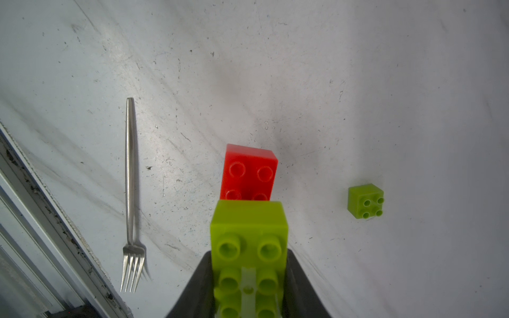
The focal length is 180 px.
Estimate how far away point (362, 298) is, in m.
0.295
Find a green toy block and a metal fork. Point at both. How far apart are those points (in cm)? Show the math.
Green toy block: pixel (248, 225), depth ~ 7.5 cm
Metal fork: pixel (133, 251), depth ~ 22.7 cm
Offset across the image ~ 16.8 cm
Depth offset = 22.7 - 7.5 = 15.2 cm
Total distance = sqrt(offset across the image**2 + depth offset**2) = sqrt(16.8**2 + 15.2**2) = 22.7 cm
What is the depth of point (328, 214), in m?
0.237
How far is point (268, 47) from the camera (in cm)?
17.1
